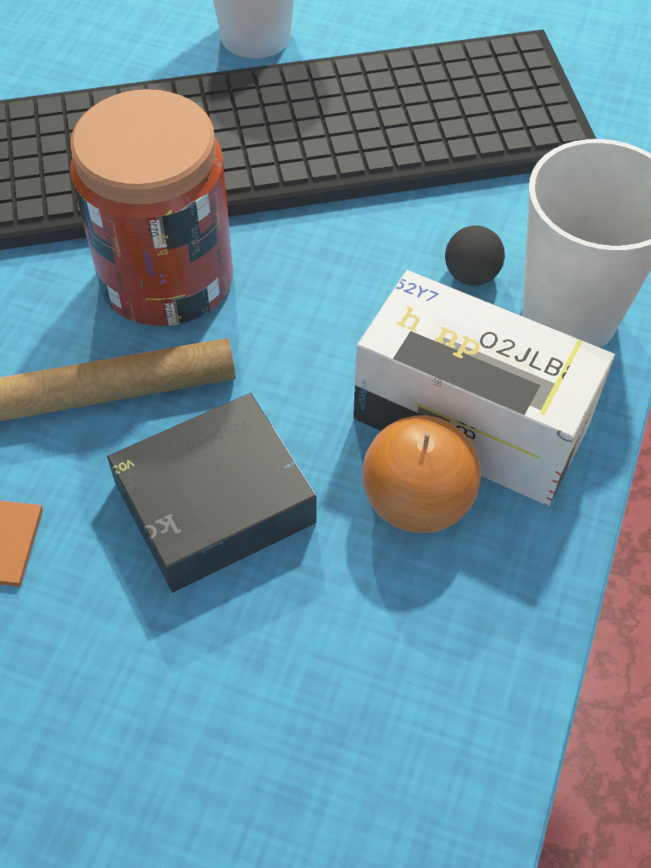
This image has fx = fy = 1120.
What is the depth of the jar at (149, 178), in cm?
64.1
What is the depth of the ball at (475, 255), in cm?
67.2
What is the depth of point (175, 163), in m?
0.594
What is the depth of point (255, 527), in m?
0.577
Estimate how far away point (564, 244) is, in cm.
58.8
